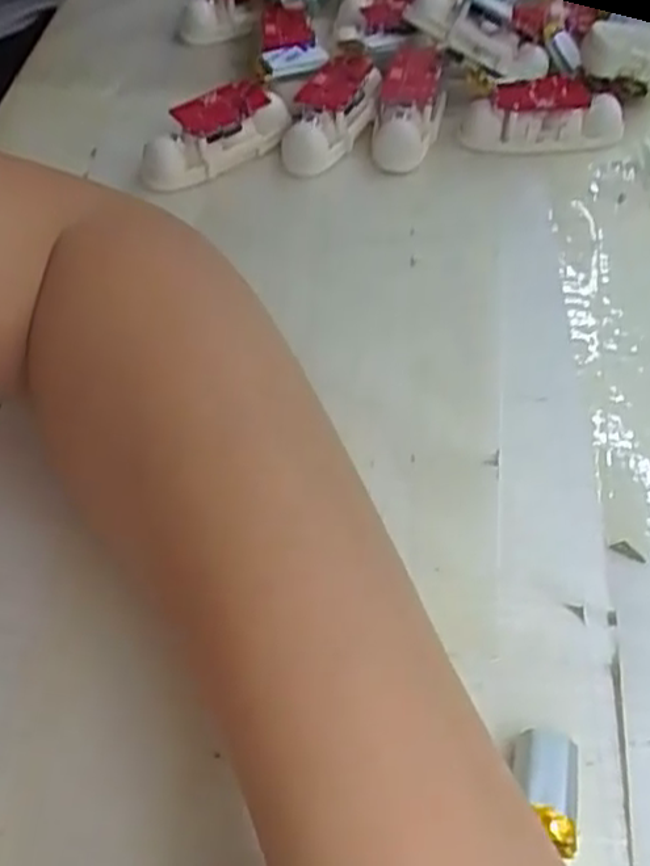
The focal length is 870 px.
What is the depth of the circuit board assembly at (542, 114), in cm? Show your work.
Opposite edges: (462, 120), (622, 111)
Physical span ≈ 6.0 cm
Apparent span = √((622 − 462)² + (120 − 111)²) = 160 px
Distance from the camera = focal length × physical span / apparent span = 870 × 6.0 / 160 = 32.6 cm
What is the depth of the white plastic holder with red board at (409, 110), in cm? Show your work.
Opposite edges: (423, 46), (398, 174)
Physical span ≈ 4.8 cm
Apparent span = √((423 − 398)² + (174 − 46)²) = 130 px
Distance from the camera = focal length × physical span / apparent span = 870 × 4.8 / 130 = 32.1 cm
